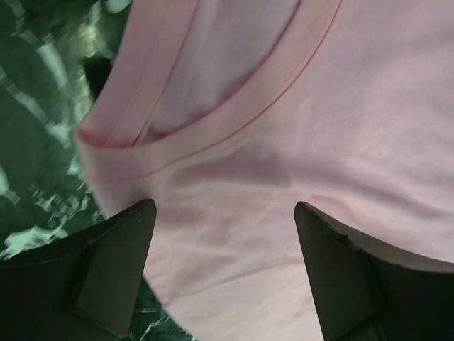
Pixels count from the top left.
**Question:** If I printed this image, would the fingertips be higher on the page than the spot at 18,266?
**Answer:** yes

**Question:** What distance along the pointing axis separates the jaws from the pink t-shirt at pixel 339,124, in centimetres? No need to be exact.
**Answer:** 5 centimetres

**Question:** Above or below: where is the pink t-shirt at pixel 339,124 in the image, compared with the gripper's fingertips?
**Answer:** above

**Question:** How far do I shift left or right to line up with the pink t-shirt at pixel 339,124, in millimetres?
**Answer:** 68 millimetres right

